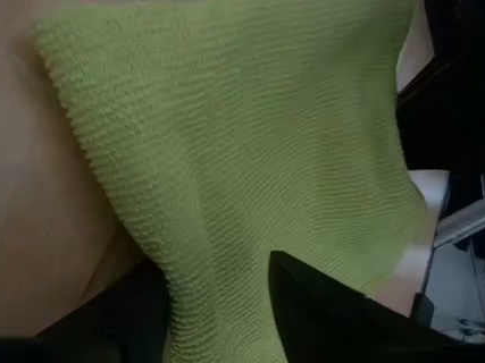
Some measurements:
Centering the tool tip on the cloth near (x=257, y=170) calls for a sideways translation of 0.5 inches to the right.
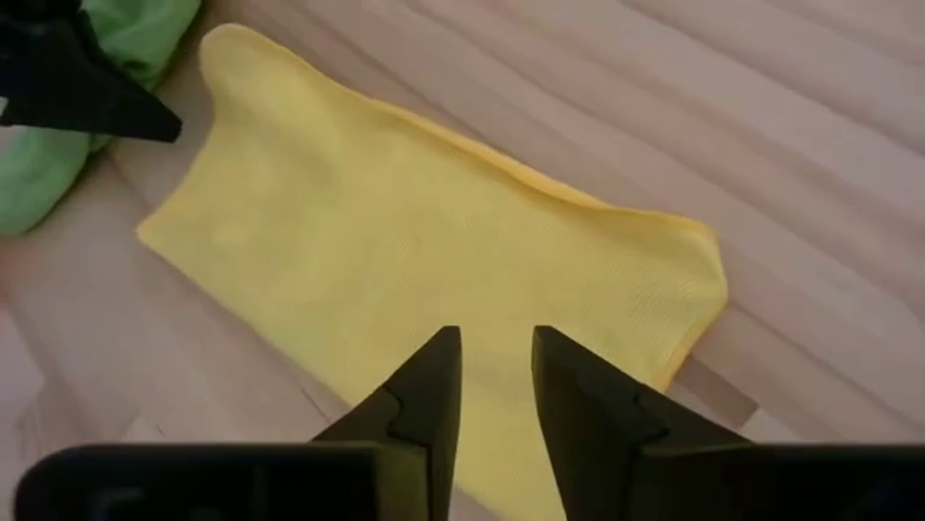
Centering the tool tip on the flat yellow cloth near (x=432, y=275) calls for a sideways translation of 0.9 inches to the left.
